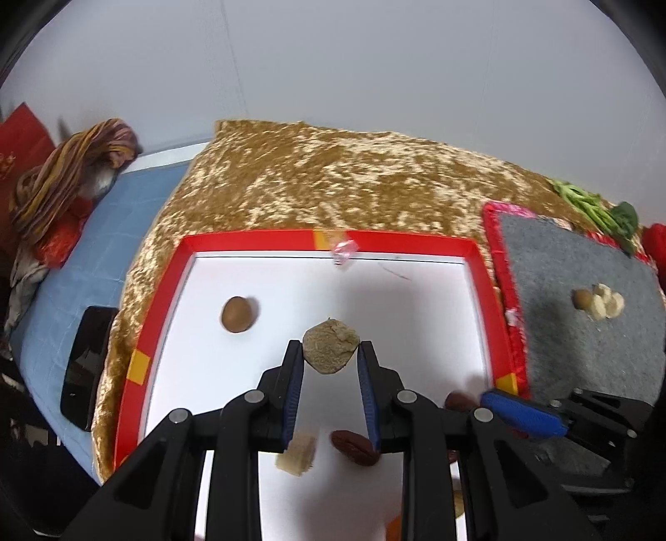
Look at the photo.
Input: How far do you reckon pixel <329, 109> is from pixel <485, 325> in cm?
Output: 32.5 centimetres
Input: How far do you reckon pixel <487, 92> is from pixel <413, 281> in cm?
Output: 28.5 centimetres
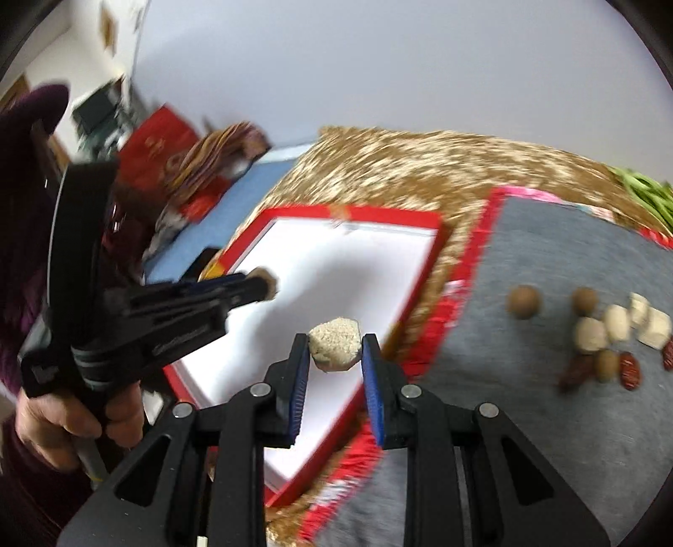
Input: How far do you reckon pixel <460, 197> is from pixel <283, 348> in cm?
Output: 22.7 centimetres
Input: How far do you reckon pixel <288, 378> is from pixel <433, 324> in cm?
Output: 11.7 centimetres
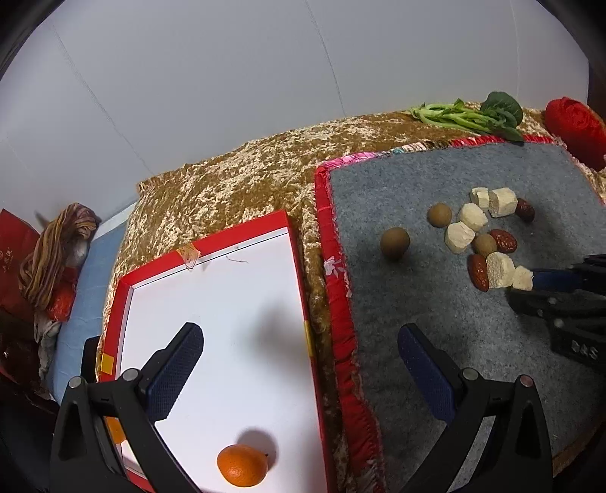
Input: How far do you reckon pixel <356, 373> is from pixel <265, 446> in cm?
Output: 8.8 centimetres
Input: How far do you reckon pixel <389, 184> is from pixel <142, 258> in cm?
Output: 35.3 centimetres
